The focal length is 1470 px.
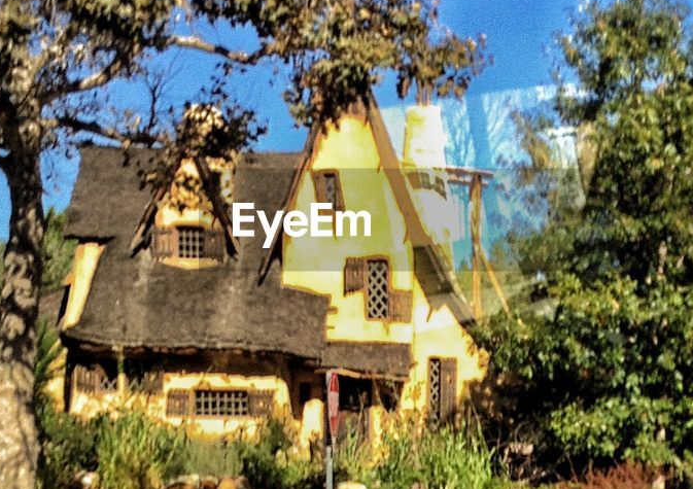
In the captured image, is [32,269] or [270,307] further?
[270,307]

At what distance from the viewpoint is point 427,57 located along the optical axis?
1705cm

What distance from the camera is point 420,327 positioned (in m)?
39.2

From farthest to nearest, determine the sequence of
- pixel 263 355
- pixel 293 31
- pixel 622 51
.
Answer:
pixel 263 355
pixel 622 51
pixel 293 31

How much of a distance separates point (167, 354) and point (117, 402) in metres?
6.28

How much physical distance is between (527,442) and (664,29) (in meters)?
7.18

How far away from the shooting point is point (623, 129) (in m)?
21.9

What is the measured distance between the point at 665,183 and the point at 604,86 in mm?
2722

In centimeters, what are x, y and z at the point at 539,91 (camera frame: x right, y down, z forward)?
(365, -291, 2782)

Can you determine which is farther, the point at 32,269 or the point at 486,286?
the point at 486,286

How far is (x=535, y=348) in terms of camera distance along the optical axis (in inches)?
878

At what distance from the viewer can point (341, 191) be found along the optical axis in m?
39.5

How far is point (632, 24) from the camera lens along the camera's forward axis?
79.6 ft

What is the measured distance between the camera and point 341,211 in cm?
3927

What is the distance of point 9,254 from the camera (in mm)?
17524

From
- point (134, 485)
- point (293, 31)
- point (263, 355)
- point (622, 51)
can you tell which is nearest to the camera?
point (293, 31)

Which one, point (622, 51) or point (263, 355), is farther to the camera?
point (263, 355)

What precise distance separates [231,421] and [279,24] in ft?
69.2

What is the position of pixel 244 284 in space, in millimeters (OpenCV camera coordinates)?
(-2587, 1019, 37601)

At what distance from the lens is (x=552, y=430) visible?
22162mm

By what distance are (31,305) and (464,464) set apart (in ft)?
19.5

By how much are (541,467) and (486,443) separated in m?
1.50

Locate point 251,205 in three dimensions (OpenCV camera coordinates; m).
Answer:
(-2.54, -1.05, 39.69)
